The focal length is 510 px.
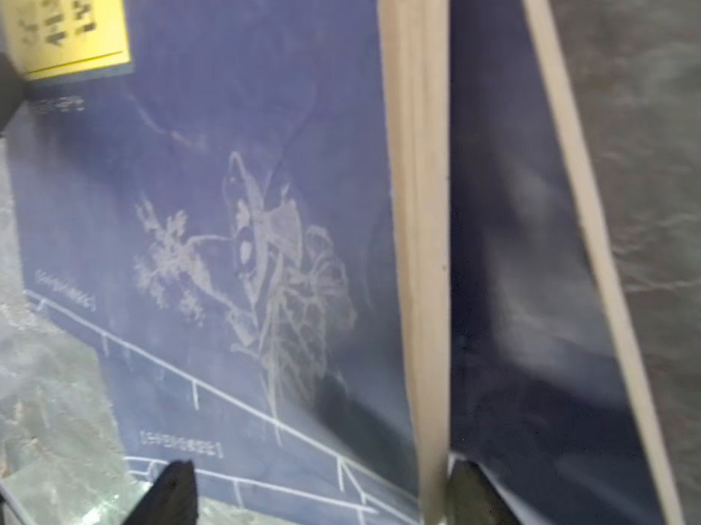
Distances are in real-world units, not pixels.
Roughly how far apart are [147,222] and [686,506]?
5.19 inches

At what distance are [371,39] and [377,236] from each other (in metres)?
0.033

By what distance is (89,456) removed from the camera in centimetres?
25.5

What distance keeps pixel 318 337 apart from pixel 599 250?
0.190ft

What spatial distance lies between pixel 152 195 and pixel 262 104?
5.2 cm

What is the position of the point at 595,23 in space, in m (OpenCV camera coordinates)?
(0.040, -0.037, 0.082)

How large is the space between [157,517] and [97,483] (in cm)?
21.4

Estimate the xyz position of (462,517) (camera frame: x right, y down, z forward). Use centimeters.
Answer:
(1.8, 3.8, 9.0)

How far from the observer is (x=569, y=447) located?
4.09 inches

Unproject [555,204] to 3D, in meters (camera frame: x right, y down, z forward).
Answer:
(0.036, -0.010, 0.092)

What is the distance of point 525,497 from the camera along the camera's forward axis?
0.112 meters

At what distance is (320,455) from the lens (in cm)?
13.4

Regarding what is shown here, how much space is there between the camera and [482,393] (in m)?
0.110

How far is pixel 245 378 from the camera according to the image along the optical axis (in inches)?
5.43

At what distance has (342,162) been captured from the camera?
0.301 feet

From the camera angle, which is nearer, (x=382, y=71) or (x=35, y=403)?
(x=382, y=71)

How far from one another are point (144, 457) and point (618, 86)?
190 mm

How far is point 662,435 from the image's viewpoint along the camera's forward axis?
9.7cm

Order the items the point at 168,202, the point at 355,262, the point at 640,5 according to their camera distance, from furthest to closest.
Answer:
1. the point at 168,202
2. the point at 355,262
3. the point at 640,5

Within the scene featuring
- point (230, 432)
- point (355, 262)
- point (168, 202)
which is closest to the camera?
point (355, 262)

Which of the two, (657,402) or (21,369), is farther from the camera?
(21,369)

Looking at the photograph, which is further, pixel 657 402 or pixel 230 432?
pixel 230 432

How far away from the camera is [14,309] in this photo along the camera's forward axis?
0.271m
